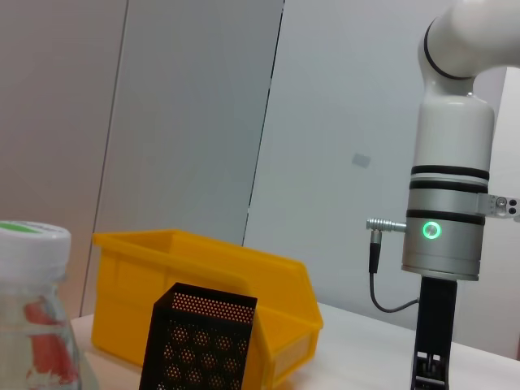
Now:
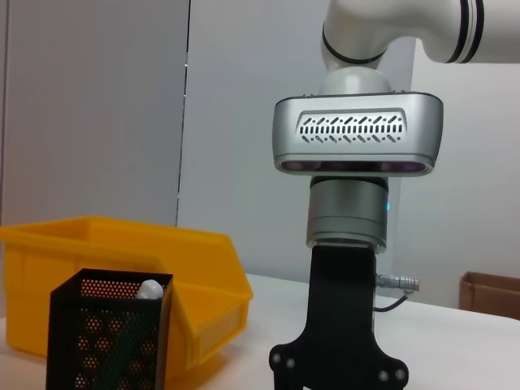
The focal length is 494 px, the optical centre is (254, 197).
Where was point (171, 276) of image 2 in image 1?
[256, 300]
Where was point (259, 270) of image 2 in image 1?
[322, 297]
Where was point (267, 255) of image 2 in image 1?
[332, 283]
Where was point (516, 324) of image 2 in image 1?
out of view
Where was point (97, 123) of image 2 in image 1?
[186, 142]
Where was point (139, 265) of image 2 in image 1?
[225, 284]
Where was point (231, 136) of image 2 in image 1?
[307, 162]
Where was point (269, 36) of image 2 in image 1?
[355, 68]
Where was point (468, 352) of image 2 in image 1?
out of view
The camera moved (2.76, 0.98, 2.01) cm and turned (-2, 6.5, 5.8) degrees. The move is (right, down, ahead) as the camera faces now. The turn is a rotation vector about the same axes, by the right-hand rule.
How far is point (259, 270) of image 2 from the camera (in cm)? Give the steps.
Same point in image 1: (322, 297)
Lens distortion: small
With the camera's turn undone = (322, 297) rotated by (2, -6.5, -5.8) degrees = (274, 274)
Disparity in x = 274 - 259 = 15 px
Pixels from centre = 274 - 254 = 20 px
Depth = (focal length × move right - pixels from centre × move ahead) / disparity = (494 × 2.76 - 20 × 2.01) / 15 = (1363.44 - 40.2) / 15 = 1323.24 / 15 = 88.2 cm
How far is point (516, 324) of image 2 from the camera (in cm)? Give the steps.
Same point in image 1: out of view, so can't triangulate
Depth by eye ≈ 69.9 cm
